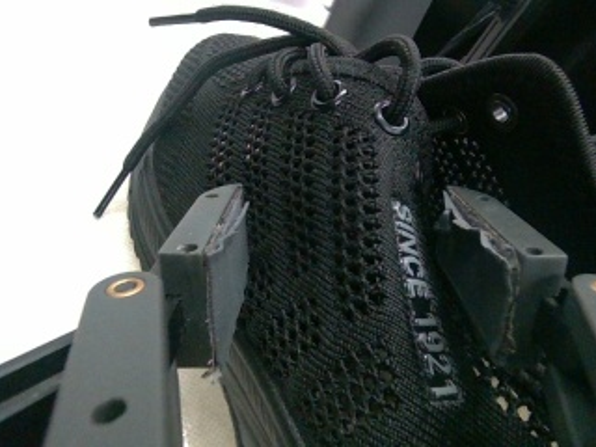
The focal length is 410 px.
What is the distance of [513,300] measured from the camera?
0.267 ft

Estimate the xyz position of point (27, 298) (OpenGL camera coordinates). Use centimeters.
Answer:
(-19.9, -5.5, -30.6)

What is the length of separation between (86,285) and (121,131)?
18.8 centimetres

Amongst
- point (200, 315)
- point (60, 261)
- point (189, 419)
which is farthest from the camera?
point (60, 261)

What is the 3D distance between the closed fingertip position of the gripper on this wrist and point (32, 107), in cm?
43.0

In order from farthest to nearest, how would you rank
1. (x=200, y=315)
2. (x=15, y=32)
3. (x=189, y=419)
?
1. (x=15, y=32)
2. (x=189, y=419)
3. (x=200, y=315)

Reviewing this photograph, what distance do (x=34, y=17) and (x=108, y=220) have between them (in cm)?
31.2

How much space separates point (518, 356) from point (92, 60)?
549 mm

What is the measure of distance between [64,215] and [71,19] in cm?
31.5

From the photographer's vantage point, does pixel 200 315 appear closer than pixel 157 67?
Yes

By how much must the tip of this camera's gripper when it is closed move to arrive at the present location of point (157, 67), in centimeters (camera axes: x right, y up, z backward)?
(-19.8, 20.4, -42.3)

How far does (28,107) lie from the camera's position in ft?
1.353

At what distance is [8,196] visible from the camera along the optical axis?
34.7 centimetres

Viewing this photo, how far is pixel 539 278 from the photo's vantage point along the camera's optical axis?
0.260 ft

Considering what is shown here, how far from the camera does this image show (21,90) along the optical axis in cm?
42.2

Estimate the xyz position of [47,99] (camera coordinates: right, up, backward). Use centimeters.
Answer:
(-25.7, 12.8, -42.7)

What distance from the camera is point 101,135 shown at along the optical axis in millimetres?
427

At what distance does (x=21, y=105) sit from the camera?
1.346ft

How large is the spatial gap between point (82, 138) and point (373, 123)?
1.183ft

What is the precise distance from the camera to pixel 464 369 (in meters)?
0.128

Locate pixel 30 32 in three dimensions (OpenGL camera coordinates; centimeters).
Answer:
(-30.8, 22.1, -48.0)

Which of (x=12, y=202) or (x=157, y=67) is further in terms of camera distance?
(x=157, y=67)

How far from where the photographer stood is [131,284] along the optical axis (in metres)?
0.080

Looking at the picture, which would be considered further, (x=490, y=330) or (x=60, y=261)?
(x=60, y=261)

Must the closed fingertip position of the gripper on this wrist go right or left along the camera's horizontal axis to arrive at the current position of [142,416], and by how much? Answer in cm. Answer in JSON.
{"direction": "left", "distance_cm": 3.6}

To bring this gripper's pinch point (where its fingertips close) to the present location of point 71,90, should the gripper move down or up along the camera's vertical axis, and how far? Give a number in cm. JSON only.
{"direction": "up", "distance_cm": 14.7}

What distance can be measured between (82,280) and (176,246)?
287 millimetres
